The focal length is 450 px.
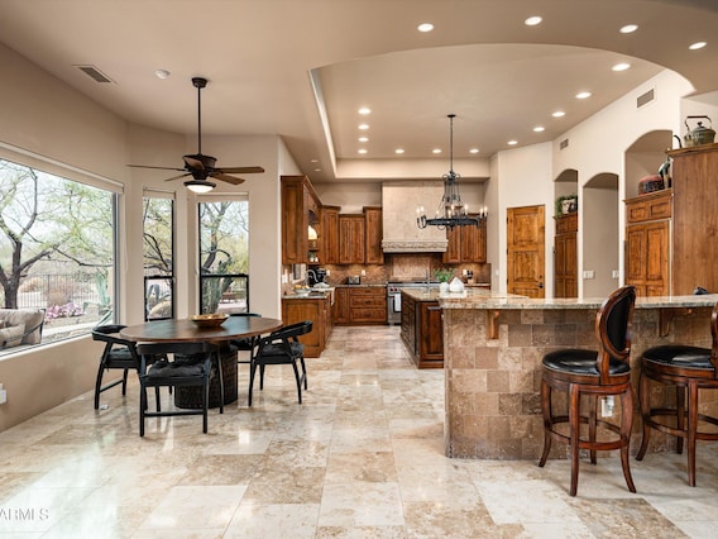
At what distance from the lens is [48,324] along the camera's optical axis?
4367 millimetres

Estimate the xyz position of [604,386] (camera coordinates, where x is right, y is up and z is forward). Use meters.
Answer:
(1.37, -0.65, 2.47)

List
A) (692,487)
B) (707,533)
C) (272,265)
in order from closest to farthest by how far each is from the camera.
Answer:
(707,533)
(692,487)
(272,265)

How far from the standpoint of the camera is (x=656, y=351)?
2.85 metres

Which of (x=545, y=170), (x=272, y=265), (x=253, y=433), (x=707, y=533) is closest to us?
(x=707, y=533)

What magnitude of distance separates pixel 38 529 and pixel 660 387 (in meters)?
3.73

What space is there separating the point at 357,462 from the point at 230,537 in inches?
38.9

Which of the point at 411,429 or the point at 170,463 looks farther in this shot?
the point at 411,429

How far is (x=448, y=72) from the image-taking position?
5.00 m

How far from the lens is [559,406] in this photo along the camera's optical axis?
116 inches

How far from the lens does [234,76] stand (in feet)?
13.8

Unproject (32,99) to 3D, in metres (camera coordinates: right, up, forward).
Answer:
(-2.85, 1.48, 3.95)

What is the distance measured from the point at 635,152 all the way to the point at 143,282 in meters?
6.48

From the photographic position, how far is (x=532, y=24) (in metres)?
3.34

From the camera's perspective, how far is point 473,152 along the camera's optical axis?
8.63m

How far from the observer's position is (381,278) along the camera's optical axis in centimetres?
1016

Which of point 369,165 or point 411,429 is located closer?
point 411,429

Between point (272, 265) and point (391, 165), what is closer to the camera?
point (272, 265)

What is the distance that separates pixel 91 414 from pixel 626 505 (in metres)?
4.11

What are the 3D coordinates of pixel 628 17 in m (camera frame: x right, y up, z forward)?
(1.98, 1.84, 3.26)

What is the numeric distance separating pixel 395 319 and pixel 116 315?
5509 millimetres

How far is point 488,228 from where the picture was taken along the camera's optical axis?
9.41 metres

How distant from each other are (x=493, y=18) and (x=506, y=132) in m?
4.37
